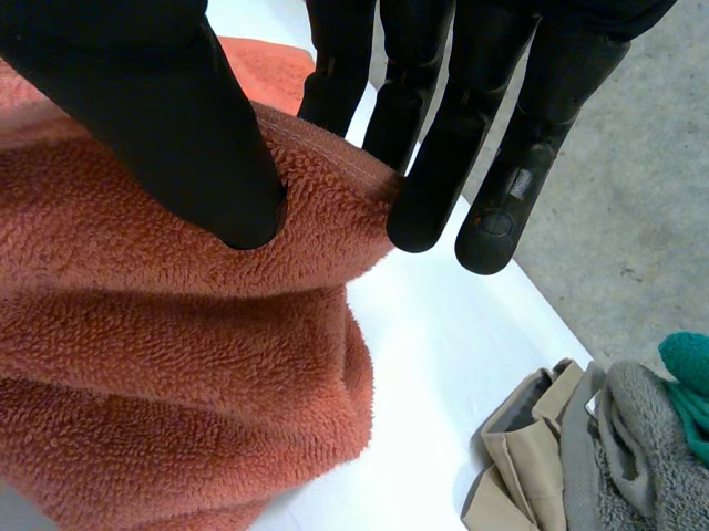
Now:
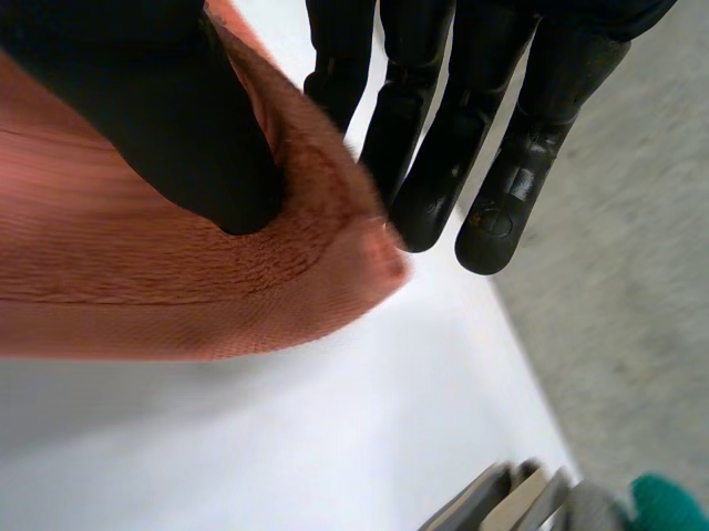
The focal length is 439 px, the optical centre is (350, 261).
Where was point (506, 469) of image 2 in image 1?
[543, 373]
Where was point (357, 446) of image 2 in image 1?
[399, 365]
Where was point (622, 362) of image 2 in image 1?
[625, 264]
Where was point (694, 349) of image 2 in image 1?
[688, 233]
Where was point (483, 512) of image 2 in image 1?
[530, 406]
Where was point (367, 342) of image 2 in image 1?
[384, 277]
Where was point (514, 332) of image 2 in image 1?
[518, 264]
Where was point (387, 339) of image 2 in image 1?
[402, 274]
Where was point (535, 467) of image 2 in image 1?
[568, 363]
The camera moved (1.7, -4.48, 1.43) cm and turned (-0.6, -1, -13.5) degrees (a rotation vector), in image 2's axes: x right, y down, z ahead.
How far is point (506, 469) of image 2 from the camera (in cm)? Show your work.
In image 1: (543, 373)
Lens distortion: small
Without the rotation = (543, 373) rotated by (0.6, 1, 13.5) degrees = (520, 412)
Disparity in y = 412 − 469 = -57 px
Pixels from centre = 412 − 261 = 151 px
Depth = (focal length × move down − pixels from centre × move ahead) ÷ disparity = (439 × (-4.48) − 151 × 1.43) ÷ (-57) = (-1966.72 − 215.93) ÷ (-57) = -2182.65 ÷ (-57) = 38.3 cm
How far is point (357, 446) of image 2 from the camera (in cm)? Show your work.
In image 1: (399, 365)
Lens distortion: small
Without the rotation = (399, 365) rotated by (0.6, 1, 13.5) degrees = (381, 370)
Disparity in y = 370 − 446 = -76 px
Pixels from centre = 370 − 261 = 109 px
Depth = (focal length × move down − pixels from centre × move ahead) ÷ disparity = (439 × (-4.48) − 109 × 1.43) ÷ (-76) = (-1966.72 − 155.87) ÷ (-76) = -2122.59 ÷ (-76) = 27.9 cm
